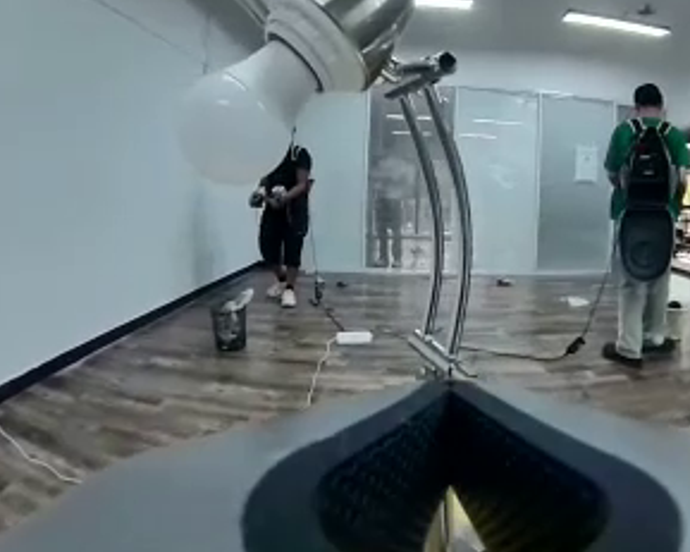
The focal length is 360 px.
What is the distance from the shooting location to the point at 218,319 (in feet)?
8.002

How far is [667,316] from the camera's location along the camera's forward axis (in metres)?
2.003

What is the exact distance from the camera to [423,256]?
4479mm

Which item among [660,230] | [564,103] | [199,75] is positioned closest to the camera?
[660,230]

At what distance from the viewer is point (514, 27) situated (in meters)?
3.530

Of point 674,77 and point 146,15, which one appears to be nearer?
point 146,15

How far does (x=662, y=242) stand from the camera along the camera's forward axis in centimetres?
161.7

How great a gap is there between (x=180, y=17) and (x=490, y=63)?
11.512 ft

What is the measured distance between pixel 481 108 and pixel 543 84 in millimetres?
909

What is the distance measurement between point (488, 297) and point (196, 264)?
9.293 ft

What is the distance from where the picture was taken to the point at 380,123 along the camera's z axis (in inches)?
166.30

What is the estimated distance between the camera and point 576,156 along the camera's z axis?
12.342 feet

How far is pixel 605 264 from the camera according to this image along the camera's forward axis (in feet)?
13.068

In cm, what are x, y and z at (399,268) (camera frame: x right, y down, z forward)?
(68.5, -8.1, 457.4)

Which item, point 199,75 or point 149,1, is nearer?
point 149,1

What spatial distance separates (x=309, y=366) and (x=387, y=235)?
101.52 inches

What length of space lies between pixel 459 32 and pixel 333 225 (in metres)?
2.988

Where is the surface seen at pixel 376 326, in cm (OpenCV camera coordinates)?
(23.5, 39.6, 288.0)

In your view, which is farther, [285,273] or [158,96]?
[285,273]

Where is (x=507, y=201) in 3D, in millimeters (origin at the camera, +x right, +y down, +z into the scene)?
(1992, -887, 4082)

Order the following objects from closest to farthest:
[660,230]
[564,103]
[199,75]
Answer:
1. [660,230]
2. [199,75]
3. [564,103]

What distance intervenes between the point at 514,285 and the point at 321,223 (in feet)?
8.101

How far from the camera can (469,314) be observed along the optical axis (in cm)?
301.9
